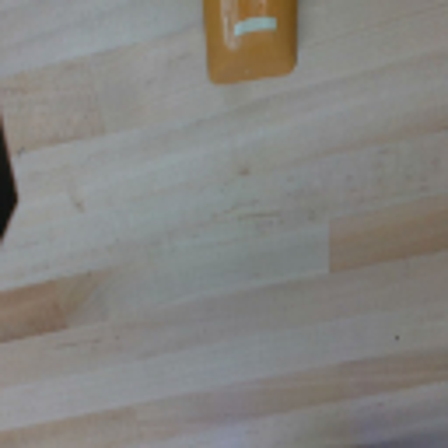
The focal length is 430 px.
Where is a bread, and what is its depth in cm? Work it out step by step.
Pixel: (250, 40)
Opposite edges: (208, 42), (295, 42)
Span in pixels = 295 - 208 = 87 px
Actual span ≈ 4.5 cm
Depth = focal length × actual span / span in pixels = 430 × 4.5 / 87 = 22.2 cm
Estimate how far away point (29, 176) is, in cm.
27.2
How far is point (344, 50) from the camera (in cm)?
24.5
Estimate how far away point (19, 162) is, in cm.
26.8
